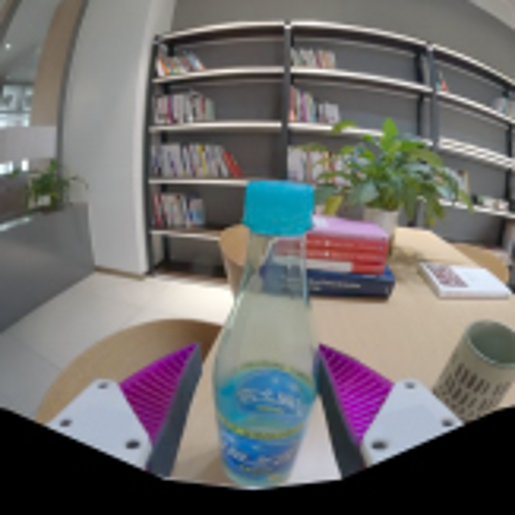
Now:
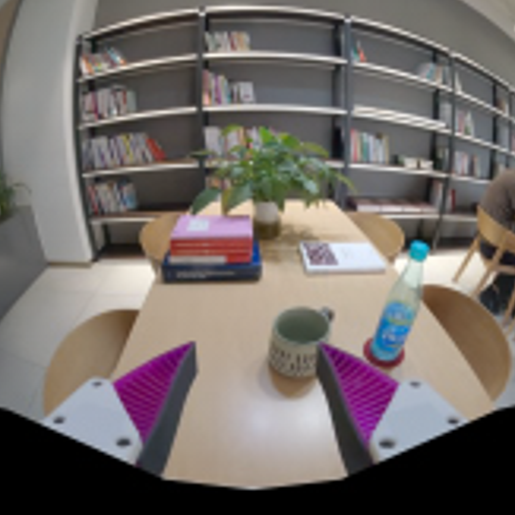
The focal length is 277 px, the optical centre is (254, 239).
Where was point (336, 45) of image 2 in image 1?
[418, 74]
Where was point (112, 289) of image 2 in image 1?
[163, 305]
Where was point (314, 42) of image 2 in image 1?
[397, 69]
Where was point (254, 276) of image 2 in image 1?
[382, 293]
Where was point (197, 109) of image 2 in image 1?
[282, 124]
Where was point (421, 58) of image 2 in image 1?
[494, 93]
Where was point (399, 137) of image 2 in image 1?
[477, 175]
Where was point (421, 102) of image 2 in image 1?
[496, 139]
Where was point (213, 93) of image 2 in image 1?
[298, 110]
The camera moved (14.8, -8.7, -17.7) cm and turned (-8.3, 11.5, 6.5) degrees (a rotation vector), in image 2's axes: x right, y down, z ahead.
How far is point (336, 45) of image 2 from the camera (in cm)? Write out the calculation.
In image 1: (418, 74)
Lens distortion: too large to triangulate
Estimated depth ≈ 179.0 cm
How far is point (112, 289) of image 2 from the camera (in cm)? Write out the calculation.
In image 1: (163, 305)
Lens distortion: too large to triangulate
Estimated depth ≈ 191.9 cm
